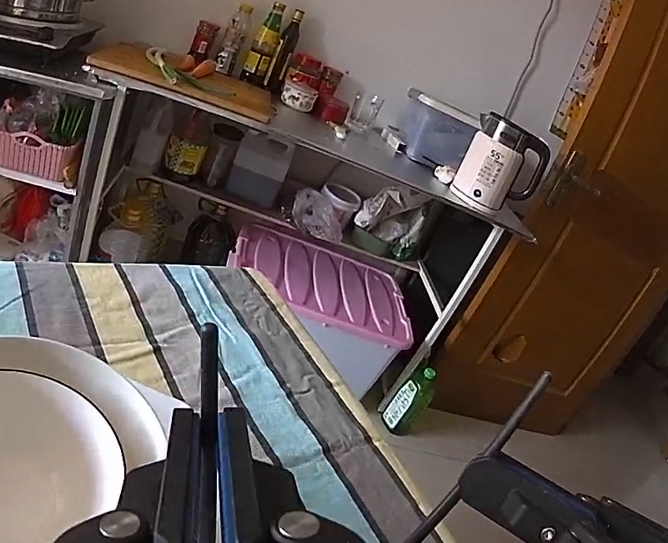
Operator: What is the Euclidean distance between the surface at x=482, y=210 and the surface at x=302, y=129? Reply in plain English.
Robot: The distance is about 1.6 feet.
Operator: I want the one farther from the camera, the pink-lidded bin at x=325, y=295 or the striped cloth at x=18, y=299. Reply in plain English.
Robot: The farther one is the pink-lidded bin.
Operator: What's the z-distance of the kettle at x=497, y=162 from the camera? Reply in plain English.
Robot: That's 4.1 feet.
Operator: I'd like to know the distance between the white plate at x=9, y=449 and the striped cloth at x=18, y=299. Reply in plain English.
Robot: approx 0.7 feet
